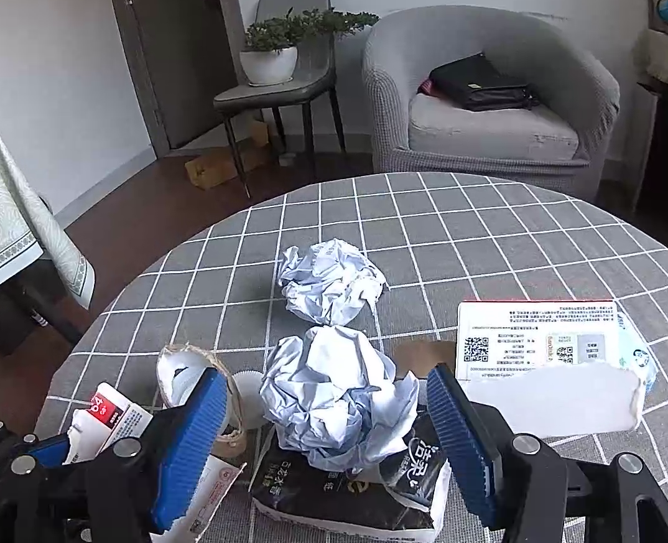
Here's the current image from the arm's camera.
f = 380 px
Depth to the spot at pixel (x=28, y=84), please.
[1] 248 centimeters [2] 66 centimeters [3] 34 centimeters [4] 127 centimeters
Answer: 4
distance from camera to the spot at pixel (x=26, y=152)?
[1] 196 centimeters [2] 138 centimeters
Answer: 2
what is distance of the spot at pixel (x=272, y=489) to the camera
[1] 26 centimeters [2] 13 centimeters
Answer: 2
